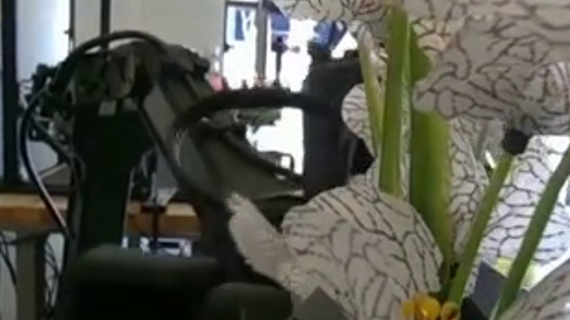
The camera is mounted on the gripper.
Does the camera see the spot at [24, 270] at a greater distance than the spot at [84, 123]? Answer: yes
Does the camera see the spot at [6, 147] at a greater distance than the spot at [145, 93]? Answer: yes
How far away does the spot at [200, 139] sit from the point where this was shot? Measure in centimeters. Answer: approx. 36.7 centimeters
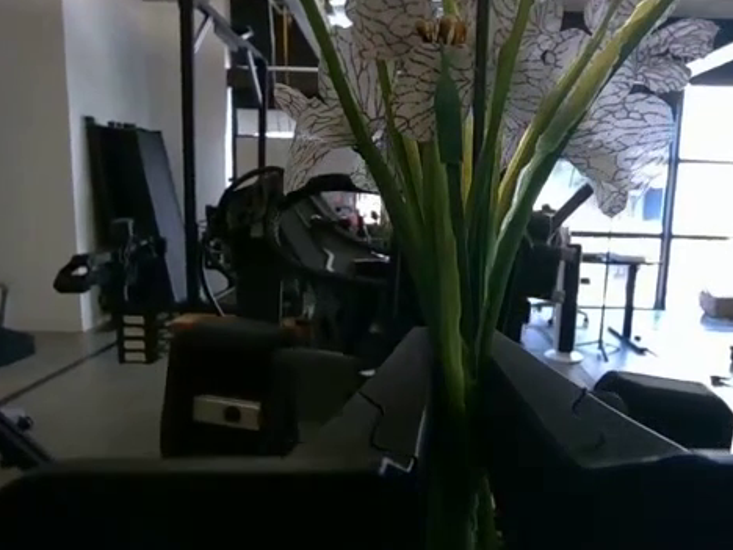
Does the camera see the spot at [454, 445] at a greater distance than the spot at [82, 104]? Answer: no
Does the camera see the spot at [118, 75] at a greater distance than the spot at [472, 510]? Answer: yes
How far away does the spot at [33, 278] sit from the point where this was shot? Measure in centimeters. Answer: approx. 420.6 centimeters
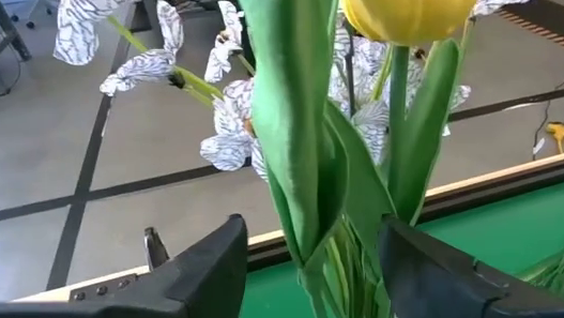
Does the camera see the bloom located at [408, 8] at a greater distance than the spot at [338, 272]? Answer: no
Does the camera see the spot at [86, 261] at a greater distance than the spot at [153, 254]? Answer: yes
How far away does the spot at [356, 139] sit from the point where this was shot? Measure in centimeters. Answer: approx. 11.3 centimeters
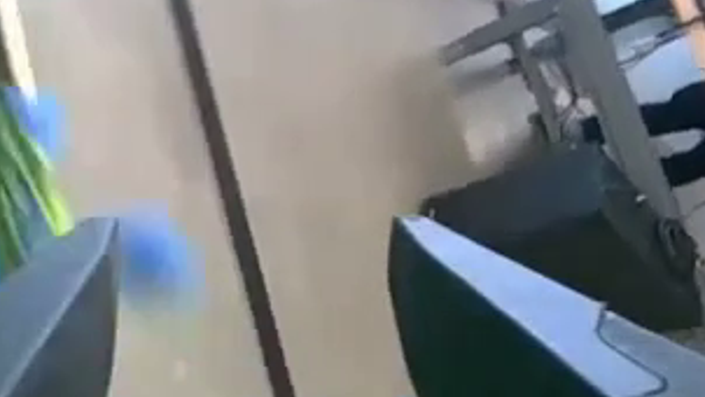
Does the camera see the spot at [428, 10] at a greater distance than the spot at [82, 339]? Answer: yes
Does the camera see the spot at [486, 216] at a greater distance than the spot at [498, 157]? Answer: no
How far away does the spot at [664, 197] sit from the point where this was shot? Measure in centimeters. Answer: approx. 245.6 centimeters
